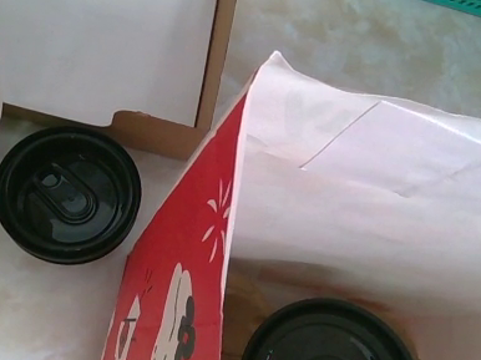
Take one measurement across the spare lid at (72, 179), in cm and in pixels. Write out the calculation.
True size ≈ 8.9 cm
Edges: (41, 258), (92, 130)
Size in the image = √((92 - 41)² + (258 - 130)²) = 138 px
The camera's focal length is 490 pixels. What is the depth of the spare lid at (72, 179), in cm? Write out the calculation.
Depth = focal length · true size / size in the image = 490 · 8.9 / 138 = 31.6 cm
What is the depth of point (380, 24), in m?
0.47
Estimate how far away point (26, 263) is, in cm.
32.3
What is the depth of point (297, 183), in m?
0.16
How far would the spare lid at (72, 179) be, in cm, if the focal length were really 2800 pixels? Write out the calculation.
Depth = focal length · true size / size in the image = 2800 · 8.9 / 138 = 180.6 cm
